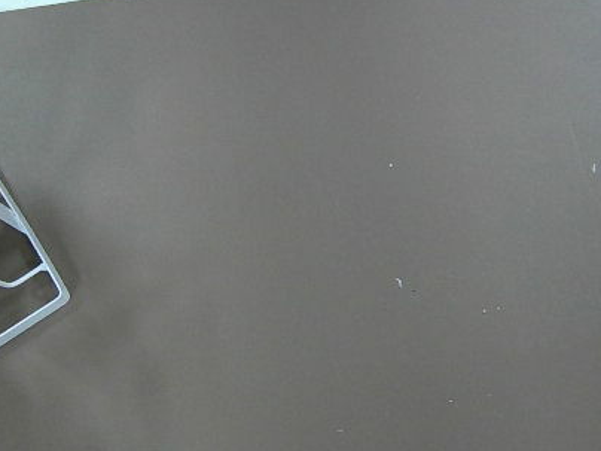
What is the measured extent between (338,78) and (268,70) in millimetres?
53

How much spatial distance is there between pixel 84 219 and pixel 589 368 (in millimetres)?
361

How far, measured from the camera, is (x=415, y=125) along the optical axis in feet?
1.654

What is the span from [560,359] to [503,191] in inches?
4.79

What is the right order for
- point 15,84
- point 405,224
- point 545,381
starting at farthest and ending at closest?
1. point 15,84
2. point 405,224
3. point 545,381

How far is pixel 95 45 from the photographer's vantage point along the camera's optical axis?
0.543m

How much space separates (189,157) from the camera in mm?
510

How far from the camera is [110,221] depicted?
50.0 centimetres

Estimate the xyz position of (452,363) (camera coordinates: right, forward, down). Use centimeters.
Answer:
(10.1, 45.3, 9.1)

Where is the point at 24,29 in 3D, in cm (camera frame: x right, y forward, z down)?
(-21.4, 55.1, -15.3)

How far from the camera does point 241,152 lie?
50.8cm

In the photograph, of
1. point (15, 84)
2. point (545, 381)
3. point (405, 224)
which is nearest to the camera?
point (545, 381)

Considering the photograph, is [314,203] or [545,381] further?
[314,203]

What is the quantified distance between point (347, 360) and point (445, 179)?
146mm

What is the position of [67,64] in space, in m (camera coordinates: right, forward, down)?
(-0.177, 0.539, -0.123)

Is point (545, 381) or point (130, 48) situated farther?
point (130, 48)

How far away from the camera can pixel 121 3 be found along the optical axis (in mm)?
552

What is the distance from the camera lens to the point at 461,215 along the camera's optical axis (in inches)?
18.97

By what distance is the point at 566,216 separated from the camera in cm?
47.6

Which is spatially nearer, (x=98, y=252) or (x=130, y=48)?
(x=98, y=252)

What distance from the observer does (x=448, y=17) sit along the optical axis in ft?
1.733

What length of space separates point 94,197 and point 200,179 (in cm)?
7.6

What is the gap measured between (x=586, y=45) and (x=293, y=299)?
29.5 cm
